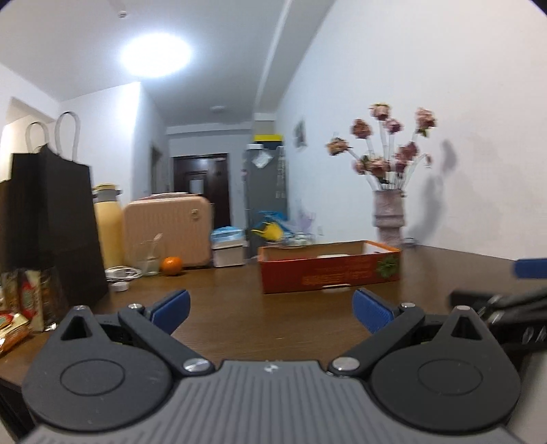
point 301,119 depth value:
259 centimeters.
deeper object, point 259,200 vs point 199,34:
Point 259,200.
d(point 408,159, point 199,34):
236 centimeters.
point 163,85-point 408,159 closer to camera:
Point 408,159.
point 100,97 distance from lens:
250 centimeters.
